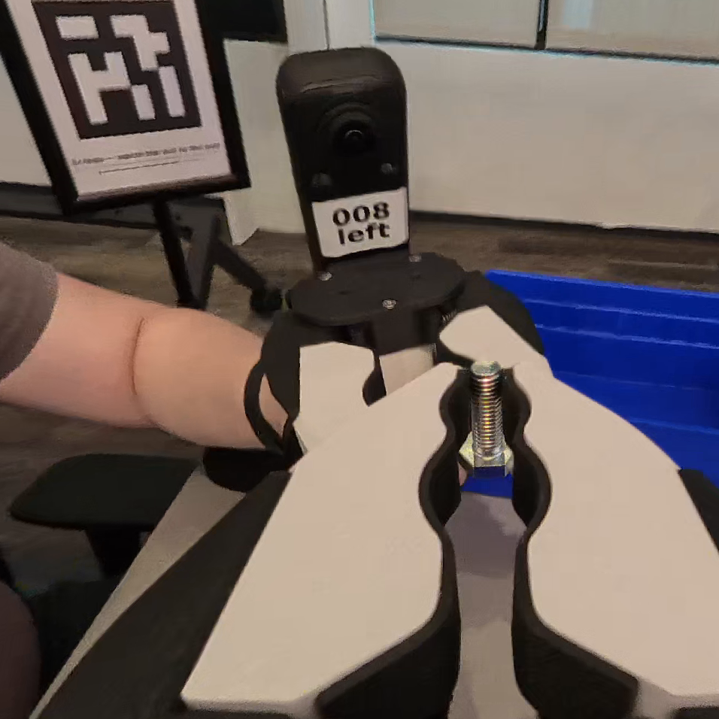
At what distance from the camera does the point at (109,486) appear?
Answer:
Approx. 68.2 centimetres.
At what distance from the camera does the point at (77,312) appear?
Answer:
Approx. 48.6 centimetres.
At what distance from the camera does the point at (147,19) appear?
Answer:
Approx. 85.6 centimetres.
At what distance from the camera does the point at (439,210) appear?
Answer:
Approx. 299.8 centimetres.
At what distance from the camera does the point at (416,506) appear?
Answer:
Approx. 8.8 centimetres.
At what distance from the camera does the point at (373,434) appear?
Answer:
Approx. 10.6 centimetres.
